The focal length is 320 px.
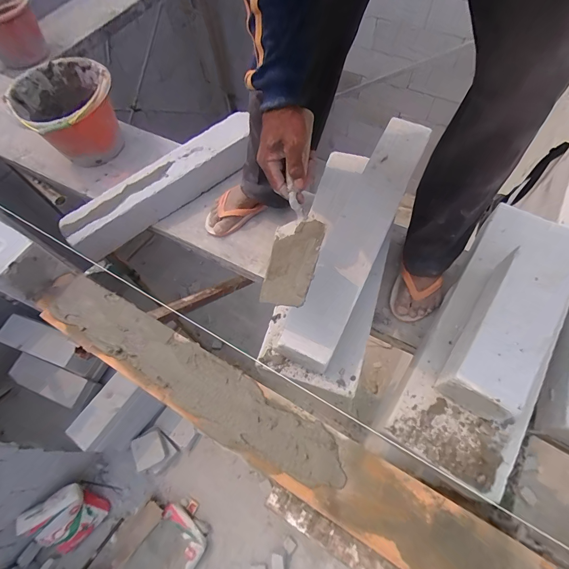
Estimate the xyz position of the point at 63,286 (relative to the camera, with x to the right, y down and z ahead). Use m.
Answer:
(-0.436, 0.004, 0.641)

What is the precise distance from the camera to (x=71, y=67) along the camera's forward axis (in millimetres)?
1009

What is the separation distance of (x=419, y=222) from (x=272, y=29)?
0.50m

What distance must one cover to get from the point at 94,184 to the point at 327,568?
2733 millimetres

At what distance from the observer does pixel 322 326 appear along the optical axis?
1.814ft

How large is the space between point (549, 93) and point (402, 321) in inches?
18.96

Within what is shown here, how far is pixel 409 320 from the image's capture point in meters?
0.76

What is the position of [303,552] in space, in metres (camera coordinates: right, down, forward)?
(0.133, 1.903, 2.305)

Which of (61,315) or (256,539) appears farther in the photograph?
(256,539)

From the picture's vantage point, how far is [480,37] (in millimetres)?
464

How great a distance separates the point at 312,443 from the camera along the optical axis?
48.6cm

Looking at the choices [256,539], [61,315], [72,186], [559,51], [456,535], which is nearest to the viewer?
[559,51]

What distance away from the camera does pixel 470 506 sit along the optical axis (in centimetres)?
70.5

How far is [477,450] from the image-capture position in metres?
0.55

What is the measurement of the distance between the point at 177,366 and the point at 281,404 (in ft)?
0.62

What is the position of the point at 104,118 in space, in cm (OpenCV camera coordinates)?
(-56.8, -52.5, 102.3)

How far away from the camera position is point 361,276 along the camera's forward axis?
23.50 inches

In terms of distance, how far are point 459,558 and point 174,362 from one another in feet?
1.61

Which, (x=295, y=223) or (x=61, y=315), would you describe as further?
(x=61, y=315)

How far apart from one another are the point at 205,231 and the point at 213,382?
50.1 centimetres

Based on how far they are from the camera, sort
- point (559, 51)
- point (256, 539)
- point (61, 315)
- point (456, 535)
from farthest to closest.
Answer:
1. point (256, 539)
2. point (61, 315)
3. point (456, 535)
4. point (559, 51)

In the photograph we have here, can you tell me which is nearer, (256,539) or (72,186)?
(72,186)

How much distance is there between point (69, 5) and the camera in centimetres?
175.7
